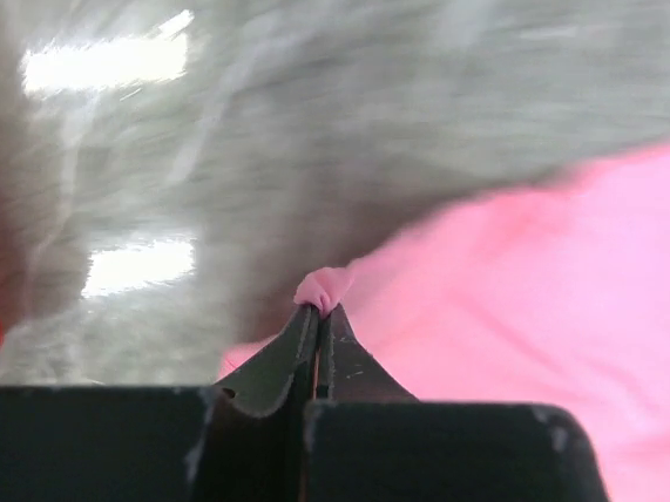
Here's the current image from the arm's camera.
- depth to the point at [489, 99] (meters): 0.24
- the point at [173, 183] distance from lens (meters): 0.22
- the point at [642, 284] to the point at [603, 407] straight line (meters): 0.10
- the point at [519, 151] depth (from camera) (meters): 0.25
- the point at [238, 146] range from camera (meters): 0.22
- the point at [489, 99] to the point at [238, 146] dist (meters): 0.13
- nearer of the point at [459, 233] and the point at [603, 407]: point at [459, 233]
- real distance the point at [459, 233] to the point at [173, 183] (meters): 0.15
